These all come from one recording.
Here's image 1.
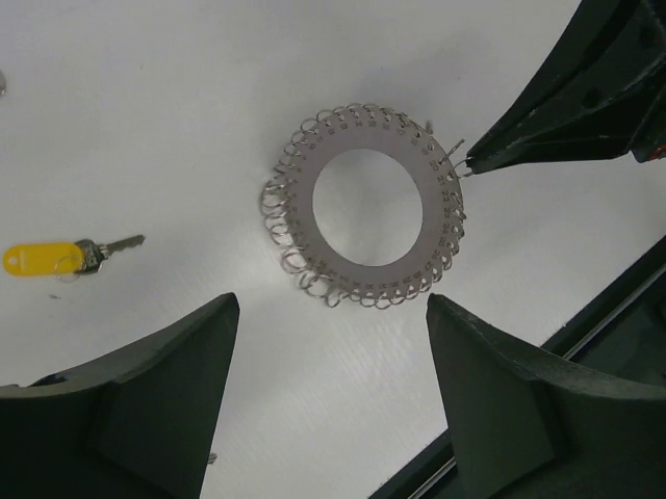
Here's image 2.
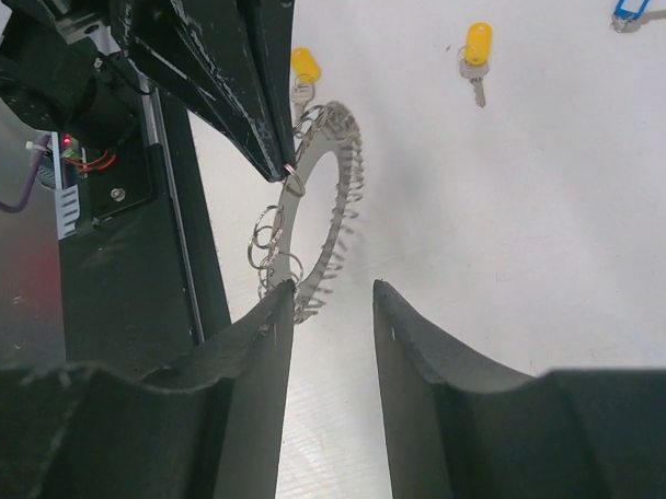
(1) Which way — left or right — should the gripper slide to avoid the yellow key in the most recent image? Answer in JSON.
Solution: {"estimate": "left"}
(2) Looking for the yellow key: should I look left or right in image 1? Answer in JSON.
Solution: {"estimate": "left"}
